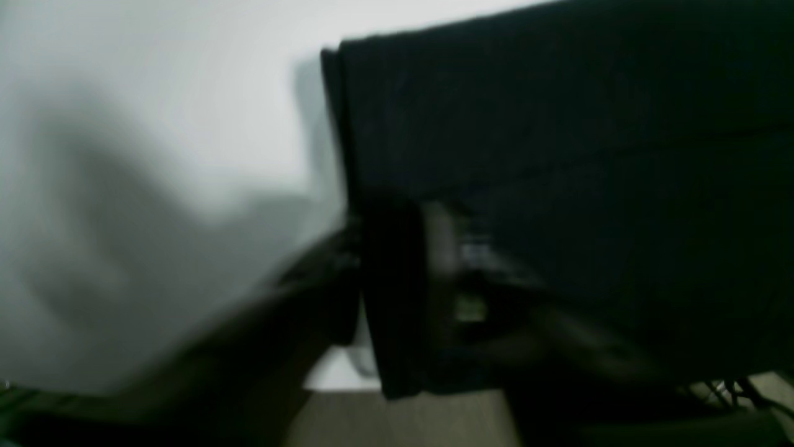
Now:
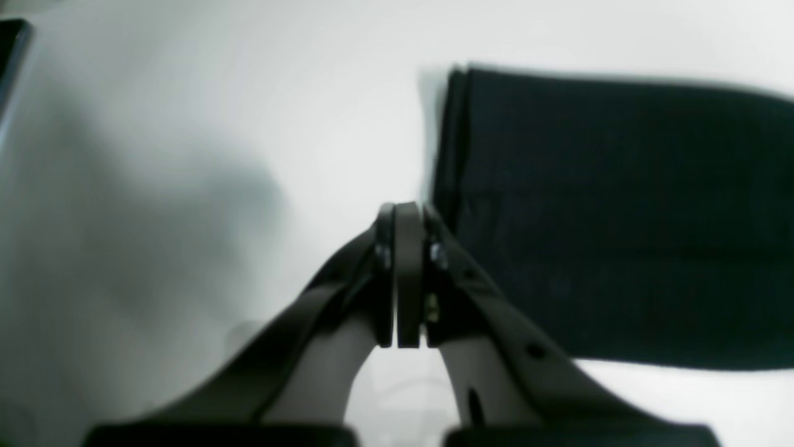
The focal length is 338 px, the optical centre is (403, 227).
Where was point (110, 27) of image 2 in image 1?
out of view
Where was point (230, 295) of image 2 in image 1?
[154, 153]
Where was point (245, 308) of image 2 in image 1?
[175, 164]
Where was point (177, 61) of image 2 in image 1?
out of view
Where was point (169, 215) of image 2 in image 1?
[59, 75]
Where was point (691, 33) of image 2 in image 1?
out of view
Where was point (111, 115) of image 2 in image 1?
out of view
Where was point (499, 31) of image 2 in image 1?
out of view
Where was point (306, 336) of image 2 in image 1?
on the gripper
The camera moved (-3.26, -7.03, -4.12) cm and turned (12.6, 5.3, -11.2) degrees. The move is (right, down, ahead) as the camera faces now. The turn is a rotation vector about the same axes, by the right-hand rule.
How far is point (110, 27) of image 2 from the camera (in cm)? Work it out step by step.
In image 1: out of view, so can't triangulate
Estimated depth ≈ 23.1 cm
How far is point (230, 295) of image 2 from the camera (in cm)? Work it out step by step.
In image 1: (154, 153)
Lens distortion: small
Without the rotation = (154, 153) rotated by (-12.6, -5.3, 11.2) degrees = (127, 174)
Disparity in y = 174 − 295 = -121 px
Pixels from centre = 174 − 227 = -53 px
Depth = (focal length × move down − pixels from centre × move ahead) / disparity = (338 × (-7.03) − (-53) × (-4.12)) / (-121) = (-2376.14 − 218.36) / (-121) = -2594.5 / (-121) = 21.4 cm
